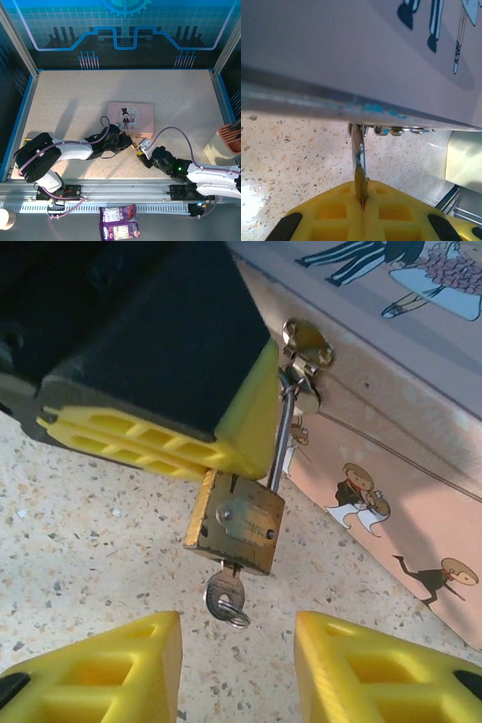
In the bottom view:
**Question:** Left or right of the gripper: the clasp seen at x=307, y=350?
**Answer:** right

**Question:** To center the gripper on the pink tin seen at x=432, y=493, go left or right?
**Answer:** right

**Question:** Sideways and up-down adjustment to point the claw at the brass padlock seen at x=236, y=522 in centimetres?
**Answer:** left by 0.0 centimetres / up by 1.1 centimetres

**Question:** Compute the distance along the gripper's forward axis from the finger tips to the pink tin seen at x=432, y=493. Report lengths in centimetres.
**Answer:** 4.8 centimetres

**Question:** Relative to my fingertips, how far to the side is the small silver key seen at x=225, y=595 in centimetres?
**Answer:** left by 0.4 centimetres

**Question:** With 7 centimetres more along my pointing direction, would I still be short of the brass padlock seen at x=236, y=522? Write 1 for yes and 0 for no.
**Answer:** 0

